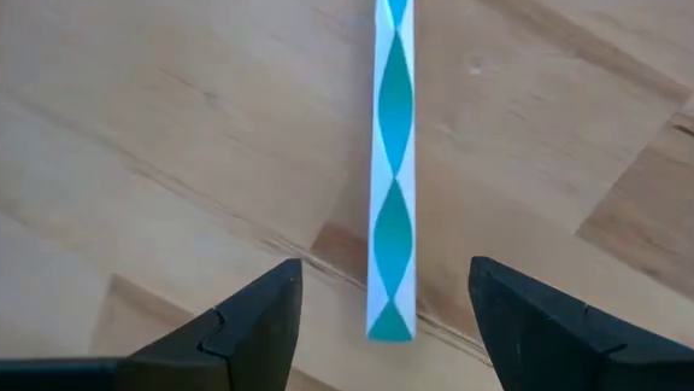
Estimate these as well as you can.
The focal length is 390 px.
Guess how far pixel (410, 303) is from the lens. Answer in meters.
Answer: It's 0.109 meters away.
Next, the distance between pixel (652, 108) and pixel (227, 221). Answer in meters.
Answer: Approximately 0.120 meters.
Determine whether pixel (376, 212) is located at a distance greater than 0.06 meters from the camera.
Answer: yes
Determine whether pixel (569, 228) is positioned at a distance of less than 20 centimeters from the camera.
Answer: yes
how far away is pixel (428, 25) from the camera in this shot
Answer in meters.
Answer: Approximately 0.096 meters.
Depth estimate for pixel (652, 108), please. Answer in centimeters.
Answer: Somewhere near 9.3 centimeters.
